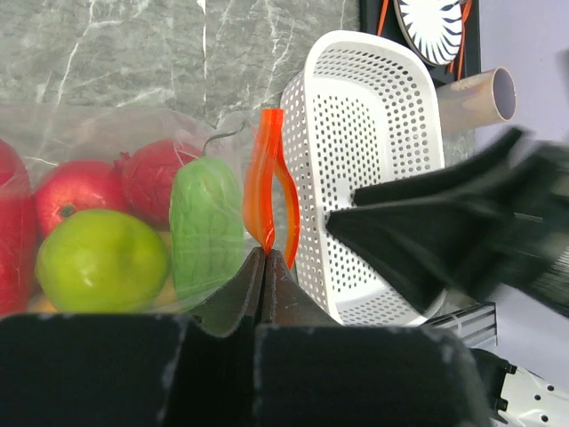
[request] For this image, determine the depth of the point at (469, 386). (Unit: inches)
[reply] 1.2 inches
[request] Need to know the nearer one: the point at (212, 323) or the point at (150, 218).
[reply] The point at (212, 323)
[request] please estimate depth for the point at (78, 273)
(Unit: inches)
[reply] 8.3 inches
[request] Estimate the true distance between the point at (150, 218) and the point at (212, 323). (Unit: inches)
[reply] 8.1 inches
[request] Tell me how far into the scene the point at (40, 58) sits, measured from the camera. (Unit: inches)
[reply] 11.4 inches
[request] Is the point at (353, 241) in front of the point at (276, 74), as seen from the camera? Yes or no?
[reply] Yes
